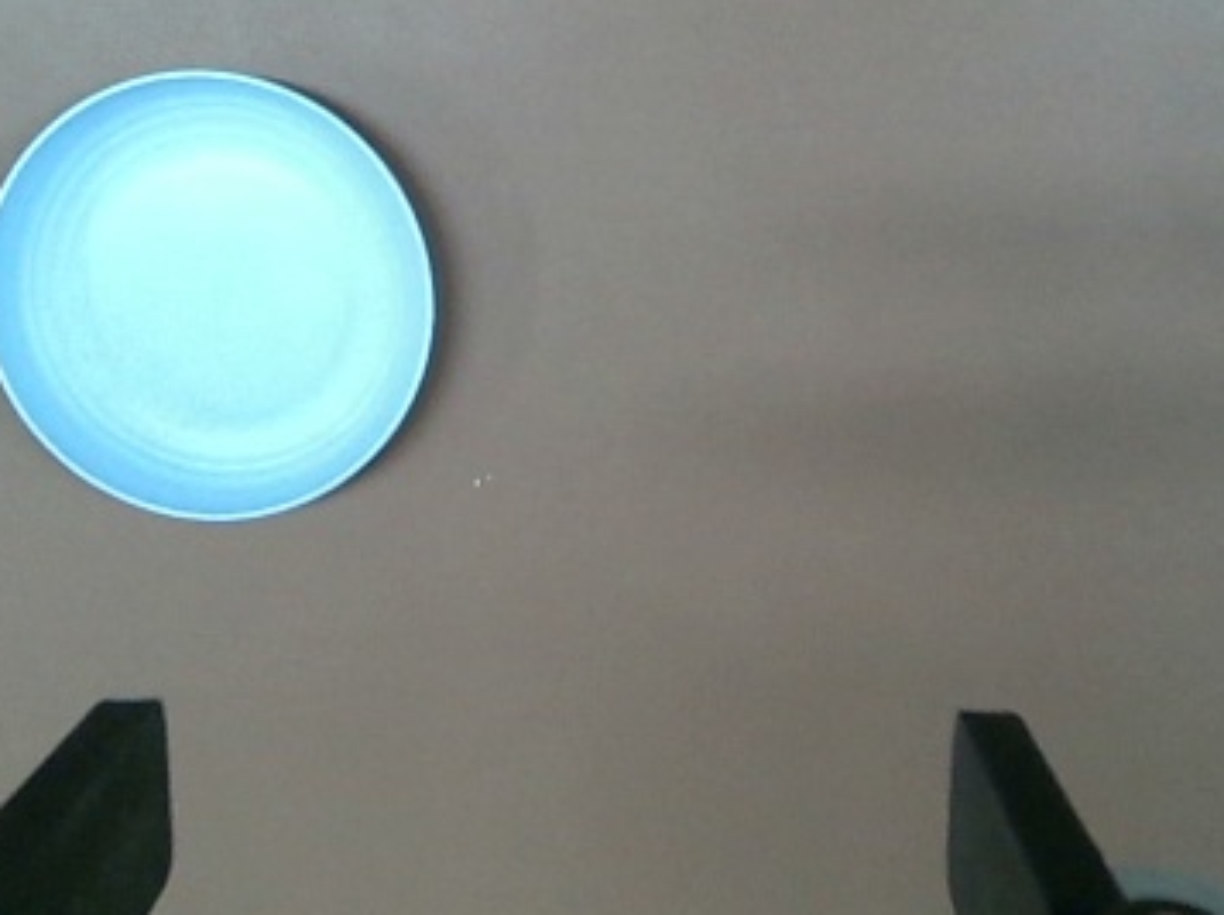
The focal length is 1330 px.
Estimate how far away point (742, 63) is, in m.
0.589
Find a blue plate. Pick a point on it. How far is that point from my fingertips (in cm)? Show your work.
Where the fingertips would meet: at (561, 788), depth ≈ 16.4 cm
Blue plate: at (204, 262), depth ≈ 59.8 cm
Ahead = object depth − fingertip depth = 59.8 − 16.4 = 43.4 cm
Right of the fingertips ≈ -18.8 cm
Down from the fingertips ≈ -7.3 cm
Straight-line distance = √(ahead² + right² + down²) = √(43.4² + (-18.8)² + (-7.3)²) = 47.9 cm
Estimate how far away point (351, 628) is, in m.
0.628
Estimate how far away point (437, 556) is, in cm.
62.3
